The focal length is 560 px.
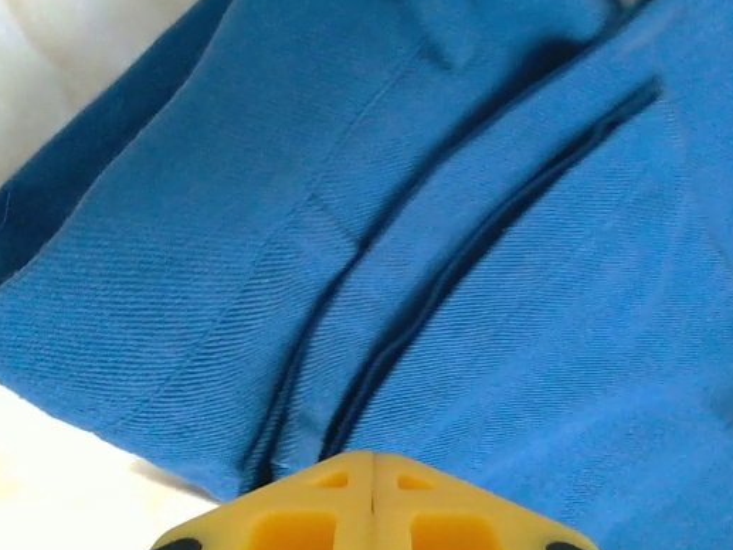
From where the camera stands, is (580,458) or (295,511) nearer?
(295,511)

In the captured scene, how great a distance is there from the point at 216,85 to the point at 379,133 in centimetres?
4.5

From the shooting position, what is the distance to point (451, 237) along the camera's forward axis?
0.558 feet

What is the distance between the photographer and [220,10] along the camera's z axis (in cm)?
13.4

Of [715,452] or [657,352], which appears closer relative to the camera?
[657,352]

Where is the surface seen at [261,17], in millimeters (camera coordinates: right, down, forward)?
(-24, -58, 125)

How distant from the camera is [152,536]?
205 mm

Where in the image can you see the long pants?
(494, 288)

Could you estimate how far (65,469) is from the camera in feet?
0.587

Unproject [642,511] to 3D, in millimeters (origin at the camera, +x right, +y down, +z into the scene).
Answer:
(165, 141, 328)

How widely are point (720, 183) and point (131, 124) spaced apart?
218 mm

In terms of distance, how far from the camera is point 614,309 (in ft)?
0.719

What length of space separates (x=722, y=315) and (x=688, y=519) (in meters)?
0.181

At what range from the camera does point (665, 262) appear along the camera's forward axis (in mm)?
223

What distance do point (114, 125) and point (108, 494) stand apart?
5.02 inches

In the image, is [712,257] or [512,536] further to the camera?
[712,257]

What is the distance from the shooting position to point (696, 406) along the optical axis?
0.299m

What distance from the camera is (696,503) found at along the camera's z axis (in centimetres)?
35.8
